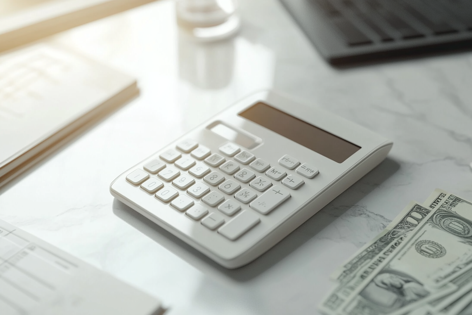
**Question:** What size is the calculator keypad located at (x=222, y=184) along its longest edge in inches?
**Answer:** 3.8 in.

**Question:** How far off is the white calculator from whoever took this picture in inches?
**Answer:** 14.4 in.

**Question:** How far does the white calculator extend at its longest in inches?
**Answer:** 5.4 in.

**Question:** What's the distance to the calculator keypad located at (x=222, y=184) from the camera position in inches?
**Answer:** 14.3 in.

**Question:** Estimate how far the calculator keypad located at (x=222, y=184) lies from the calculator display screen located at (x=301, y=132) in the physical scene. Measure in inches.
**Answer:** 2.5 in.

